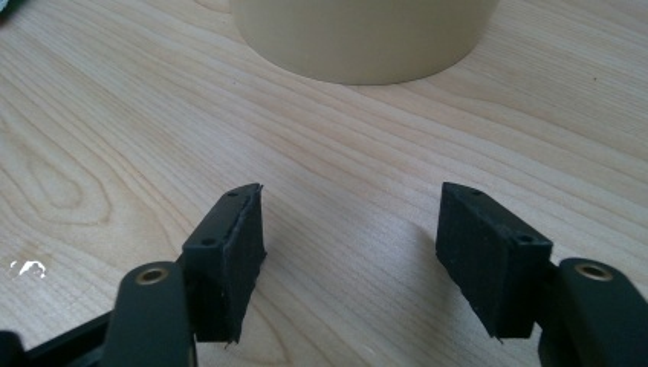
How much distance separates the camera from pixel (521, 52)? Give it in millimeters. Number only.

156

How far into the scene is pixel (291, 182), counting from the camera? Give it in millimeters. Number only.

119

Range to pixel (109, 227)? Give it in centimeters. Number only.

11.0

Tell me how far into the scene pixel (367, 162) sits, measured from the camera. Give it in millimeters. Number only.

124

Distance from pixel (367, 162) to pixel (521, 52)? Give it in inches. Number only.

4.0

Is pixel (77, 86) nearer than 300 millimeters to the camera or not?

Yep

